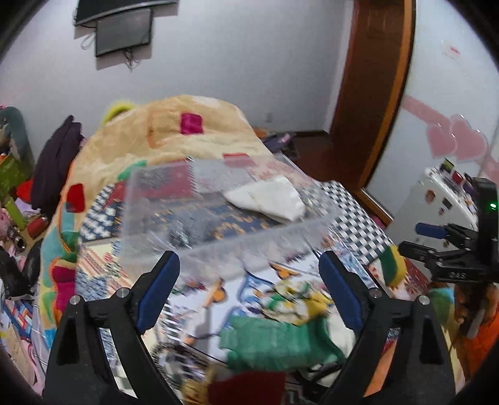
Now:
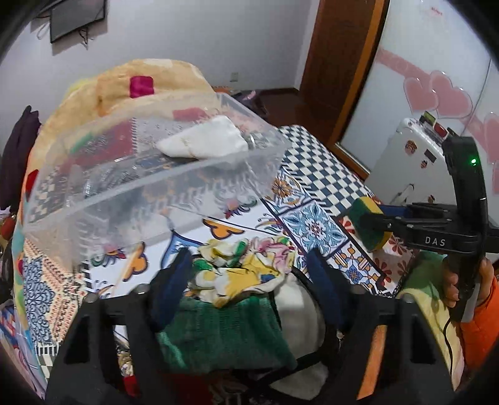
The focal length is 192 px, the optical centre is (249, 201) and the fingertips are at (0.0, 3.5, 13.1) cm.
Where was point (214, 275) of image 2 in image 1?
[292, 304]
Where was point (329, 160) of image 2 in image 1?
[361, 216]
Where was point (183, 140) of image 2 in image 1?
[251, 195]
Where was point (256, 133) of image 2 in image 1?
[313, 199]
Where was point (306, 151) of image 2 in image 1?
[343, 208]
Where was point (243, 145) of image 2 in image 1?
[301, 207]
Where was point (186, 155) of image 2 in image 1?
[254, 210]
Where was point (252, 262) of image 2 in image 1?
[319, 296]
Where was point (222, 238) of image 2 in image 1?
[285, 278]
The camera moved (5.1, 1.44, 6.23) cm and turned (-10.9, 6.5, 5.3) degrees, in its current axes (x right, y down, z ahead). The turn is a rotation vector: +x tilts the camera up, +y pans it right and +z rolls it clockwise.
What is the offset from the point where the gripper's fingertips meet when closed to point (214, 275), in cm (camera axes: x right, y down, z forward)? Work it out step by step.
Same point in image 1: (292, 304)
Lens distortion: too large to triangulate
Depth by eye ≈ 11.3 cm
Right of the camera ≈ -2.3 cm
Down from the camera ≈ 4.7 cm
From the fingertips = (right, down, depth) - fingertips = (-2.3, 4.7, 11.3) - (0.0, 3.5, 13.1) = (-2.3, 1.2, -1.8) cm
Is that point where the fingertips would close? maybe
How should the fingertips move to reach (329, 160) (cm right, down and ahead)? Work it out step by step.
Same point in image 1: (361, 216)
Lens distortion: too large to triangulate
Depth by eye ≈ 30.5 cm
Right of the camera ≈ 13.7 cm
Down from the camera ≈ -7.0 cm
From the fingertips = (right, down, depth) - fingertips = (13.7, -7.0, 30.5) - (0.0, 3.5, 13.1) = (13.7, -10.5, 17.4) cm
Is that point where the fingertips would close? no
